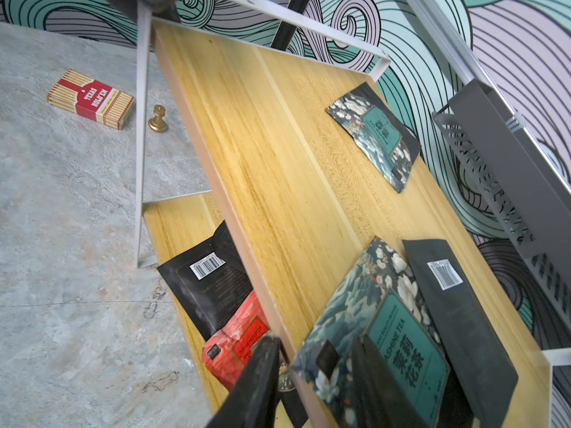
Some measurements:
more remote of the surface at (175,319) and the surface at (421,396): the surface at (175,319)
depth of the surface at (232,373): 9 inches
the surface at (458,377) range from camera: 4 inches
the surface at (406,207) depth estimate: 7 inches
